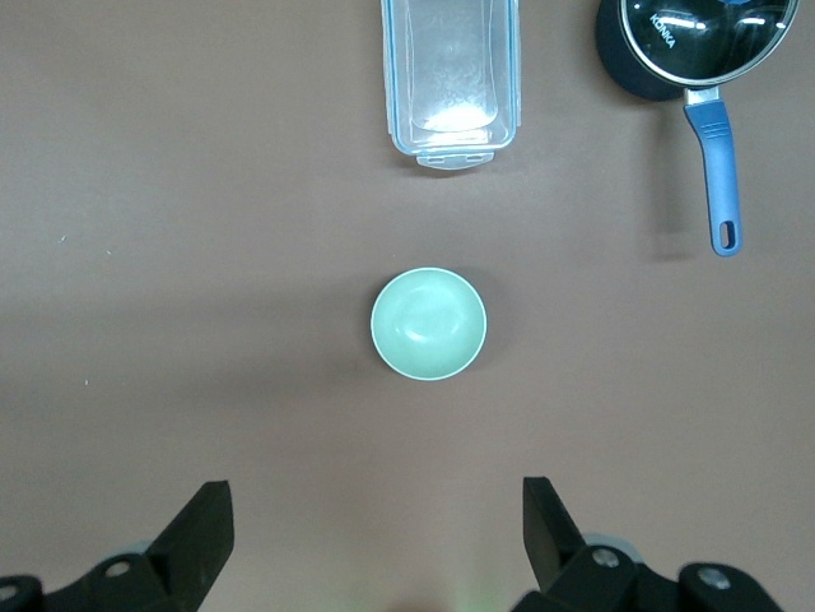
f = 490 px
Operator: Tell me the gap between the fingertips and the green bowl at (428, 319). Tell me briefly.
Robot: 449 mm in a straight line.
